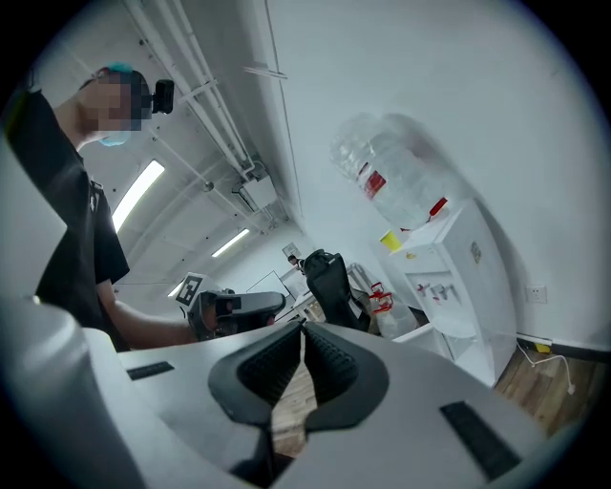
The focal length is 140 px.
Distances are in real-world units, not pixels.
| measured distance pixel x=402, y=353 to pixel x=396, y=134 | 0.67 m |
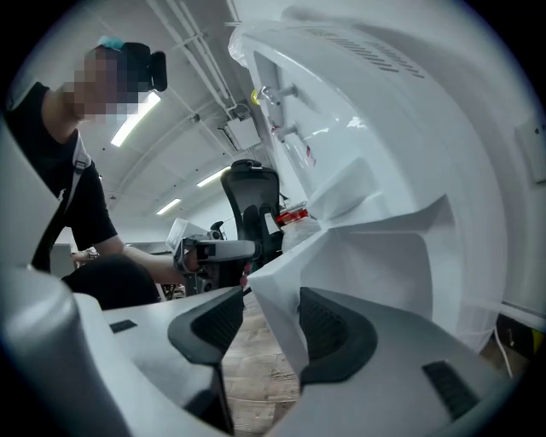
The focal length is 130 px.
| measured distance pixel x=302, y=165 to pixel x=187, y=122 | 3.41 m |
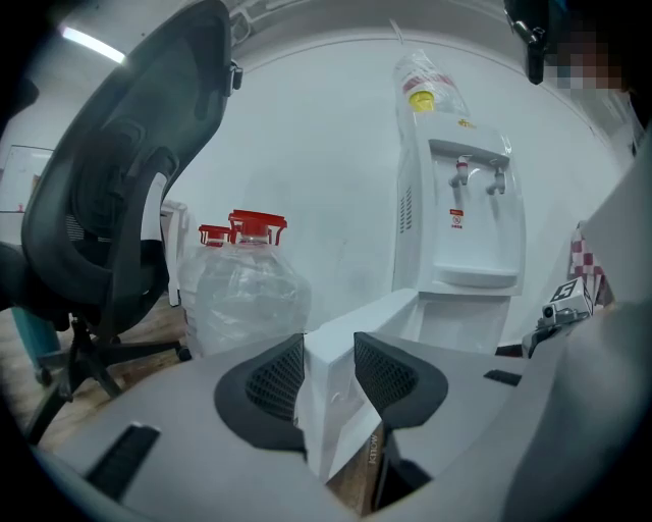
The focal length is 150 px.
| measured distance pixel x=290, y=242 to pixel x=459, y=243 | 0.62 m |
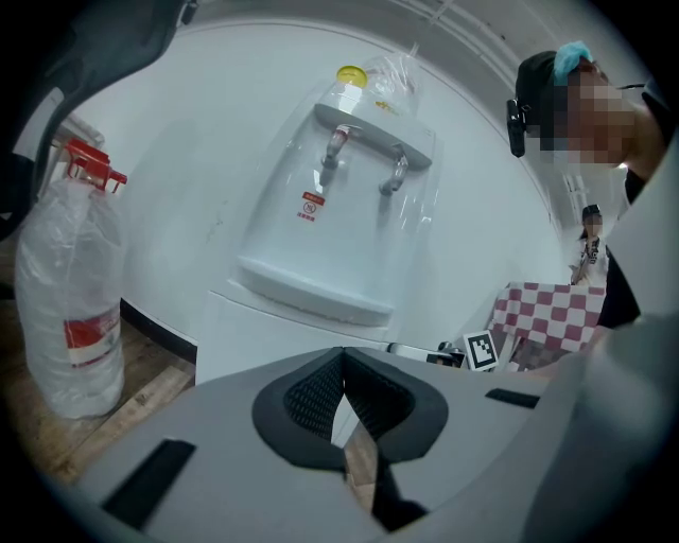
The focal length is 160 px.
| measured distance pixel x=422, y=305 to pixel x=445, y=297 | 0.13 m |
